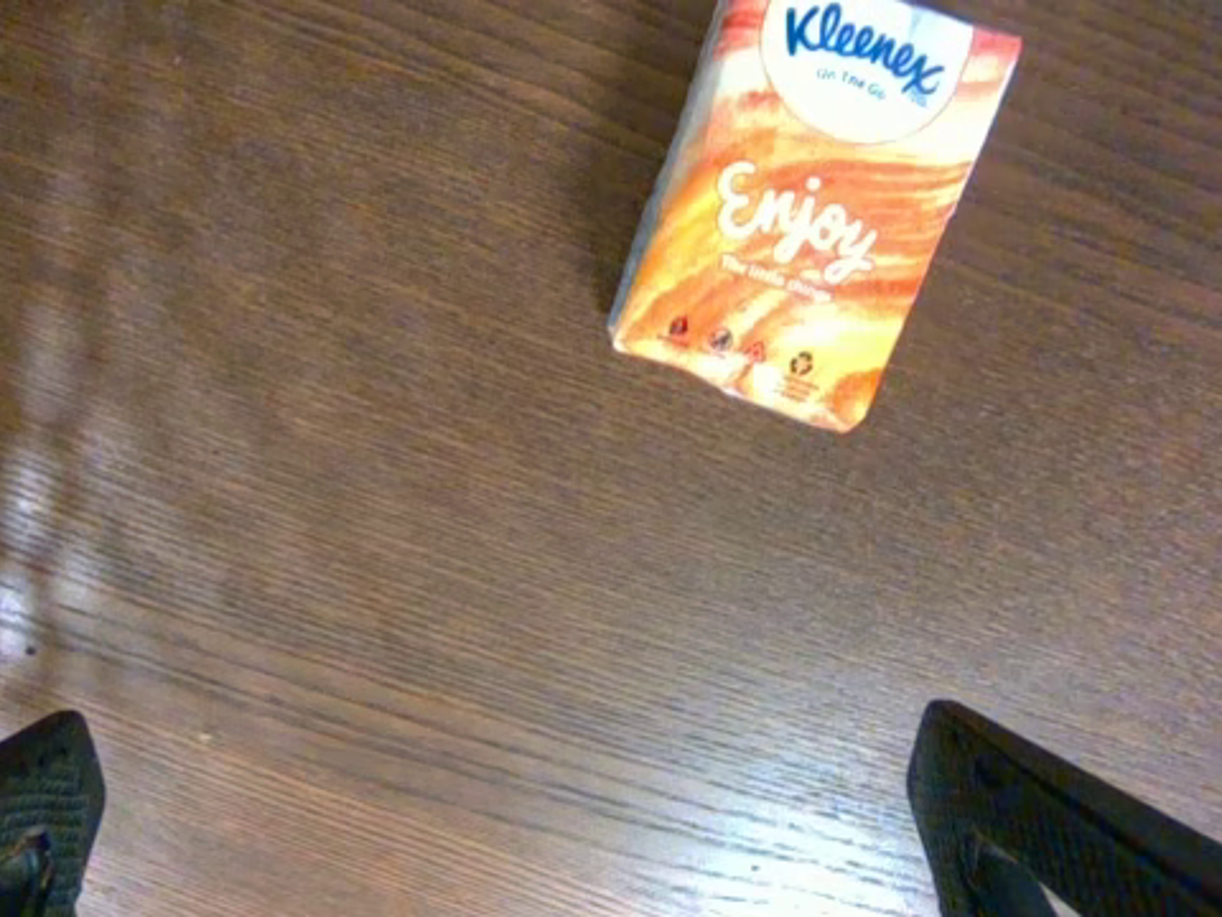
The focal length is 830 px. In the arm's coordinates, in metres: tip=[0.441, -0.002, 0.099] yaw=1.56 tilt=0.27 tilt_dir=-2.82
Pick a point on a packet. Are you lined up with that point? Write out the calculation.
Packet: pixel (846, 90)
Going straight down, the gripper lands at: (547, 513)
Offset right in the image: about 0.052 m
Offset up in the image: about 0.087 m
Image right, in the arm's axes = (cos(yaw), sin(yaw)) = (cos(1.56), sin(1.56)) = (0.011, 1.000)
Image up, in the arm's axes = (-sin(yaw), cos(yaw)) = (-1.000, 0.011)
Move = offset right * image right + offset up * image up = 0.052 * (0.011, 1.000) + 0.087 * (-1.000, 0.011) = (-0.086, 0.053) m
Goal = tip + move = (0.441, -0.002) + (-0.086, 0.053) = (0.355, 0.051) m
Length of the move = sqrt((-0.086)^2 + 0.053^2) = 0.101 m
Lined up (within 0.02 m)? 0.101 >= 0.02, so no
